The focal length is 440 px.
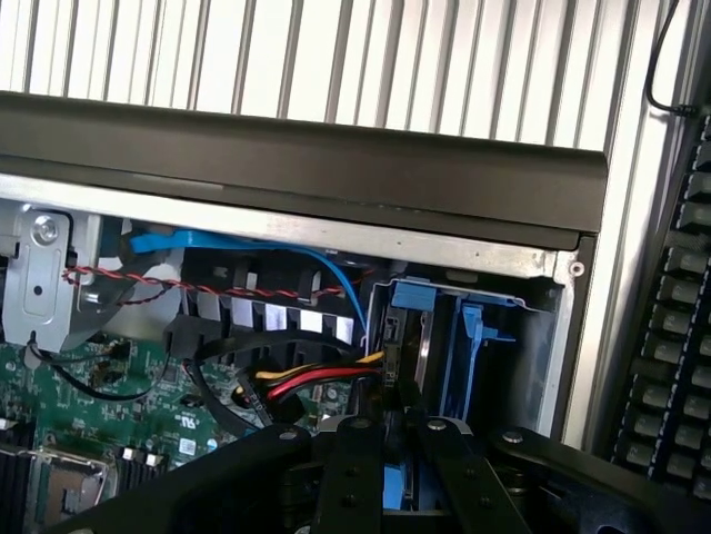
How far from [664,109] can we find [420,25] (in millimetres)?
180

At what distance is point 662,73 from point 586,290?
0.24m

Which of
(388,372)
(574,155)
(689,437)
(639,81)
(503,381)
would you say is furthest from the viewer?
(639,81)

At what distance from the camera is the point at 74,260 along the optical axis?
26.8 cm

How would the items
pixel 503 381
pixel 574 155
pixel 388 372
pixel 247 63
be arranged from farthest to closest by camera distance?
pixel 247 63 → pixel 503 381 → pixel 388 372 → pixel 574 155

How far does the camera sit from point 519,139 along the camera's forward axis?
12.47 inches

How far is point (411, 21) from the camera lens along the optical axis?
1.075ft

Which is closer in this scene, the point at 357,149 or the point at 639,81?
the point at 357,149

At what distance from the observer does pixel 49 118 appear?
185 mm

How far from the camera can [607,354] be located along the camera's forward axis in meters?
0.31

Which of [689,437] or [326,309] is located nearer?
[326,309]

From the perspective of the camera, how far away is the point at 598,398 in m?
0.31

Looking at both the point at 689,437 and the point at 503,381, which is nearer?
the point at 503,381

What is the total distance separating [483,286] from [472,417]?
7.3 centimetres

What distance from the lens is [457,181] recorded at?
15.5 cm

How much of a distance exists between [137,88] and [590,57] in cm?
35.8

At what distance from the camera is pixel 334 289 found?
23.1 cm

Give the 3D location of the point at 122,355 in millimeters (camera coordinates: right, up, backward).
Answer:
(-187, -67, -349)

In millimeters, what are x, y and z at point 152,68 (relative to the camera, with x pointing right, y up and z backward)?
(-171, 172, -366)

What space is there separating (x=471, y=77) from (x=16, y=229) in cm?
32.5

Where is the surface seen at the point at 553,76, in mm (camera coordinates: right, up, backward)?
(143, 140, -311)

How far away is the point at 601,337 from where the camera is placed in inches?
12.07

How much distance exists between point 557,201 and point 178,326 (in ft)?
0.70
